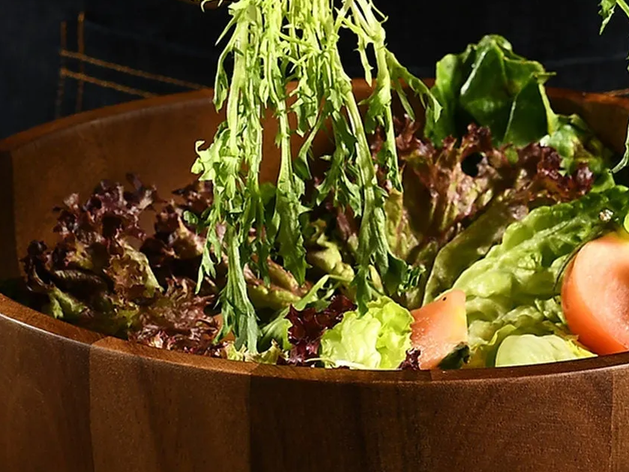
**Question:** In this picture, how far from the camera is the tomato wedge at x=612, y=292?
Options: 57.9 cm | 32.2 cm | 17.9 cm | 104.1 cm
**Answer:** 104.1 cm

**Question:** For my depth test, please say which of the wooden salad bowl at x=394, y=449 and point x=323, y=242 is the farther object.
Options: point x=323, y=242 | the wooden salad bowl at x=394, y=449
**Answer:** point x=323, y=242

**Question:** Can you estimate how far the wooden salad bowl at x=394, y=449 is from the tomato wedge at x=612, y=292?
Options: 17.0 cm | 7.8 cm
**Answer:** 17.0 cm

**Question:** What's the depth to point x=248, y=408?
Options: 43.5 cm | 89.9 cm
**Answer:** 89.9 cm

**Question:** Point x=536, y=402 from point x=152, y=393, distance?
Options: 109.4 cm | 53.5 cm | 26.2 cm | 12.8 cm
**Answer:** 12.8 cm

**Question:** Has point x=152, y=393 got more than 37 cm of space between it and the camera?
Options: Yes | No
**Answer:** Yes

